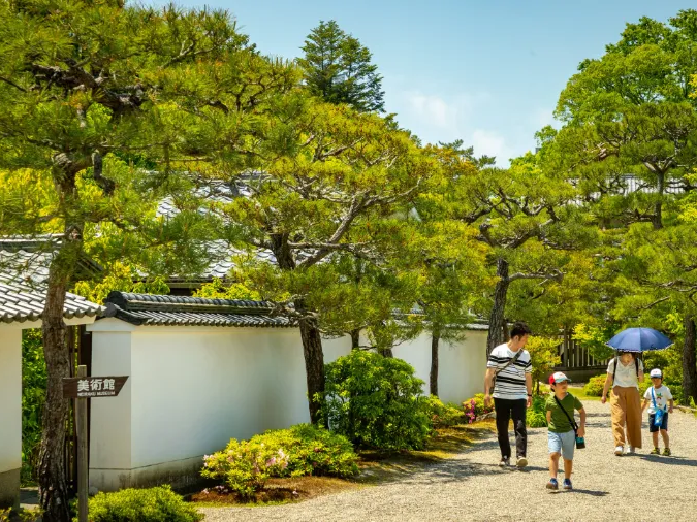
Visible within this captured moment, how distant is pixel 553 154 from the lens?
35732 millimetres

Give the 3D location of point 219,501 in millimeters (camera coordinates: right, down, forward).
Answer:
(-1471, 2747, 11313)

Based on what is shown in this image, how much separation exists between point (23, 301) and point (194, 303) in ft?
11.7

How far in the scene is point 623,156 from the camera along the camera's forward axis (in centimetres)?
2971

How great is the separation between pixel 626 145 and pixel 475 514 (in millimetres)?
21784

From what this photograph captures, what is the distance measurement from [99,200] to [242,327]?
6.01m

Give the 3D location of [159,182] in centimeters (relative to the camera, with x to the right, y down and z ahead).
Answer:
(-180, -75, 943)

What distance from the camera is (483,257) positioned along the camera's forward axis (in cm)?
2007

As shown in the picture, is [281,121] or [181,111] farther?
[281,121]

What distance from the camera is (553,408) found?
10899 mm

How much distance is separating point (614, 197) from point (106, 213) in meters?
22.9

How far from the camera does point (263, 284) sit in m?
13.3

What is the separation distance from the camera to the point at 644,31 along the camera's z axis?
40.0m

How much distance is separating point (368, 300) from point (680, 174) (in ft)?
68.3

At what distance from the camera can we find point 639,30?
40.2 m

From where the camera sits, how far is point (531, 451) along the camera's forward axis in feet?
50.1

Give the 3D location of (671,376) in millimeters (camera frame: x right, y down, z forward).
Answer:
(9712, 3462, 30254)

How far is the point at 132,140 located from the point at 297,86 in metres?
3.34

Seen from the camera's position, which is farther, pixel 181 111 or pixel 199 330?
pixel 199 330

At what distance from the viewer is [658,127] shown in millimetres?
29721

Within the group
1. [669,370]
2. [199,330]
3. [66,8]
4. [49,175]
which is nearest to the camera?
[66,8]

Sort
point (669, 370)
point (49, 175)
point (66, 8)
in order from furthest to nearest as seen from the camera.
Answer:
point (669, 370) → point (49, 175) → point (66, 8)

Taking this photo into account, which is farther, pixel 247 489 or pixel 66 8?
pixel 247 489
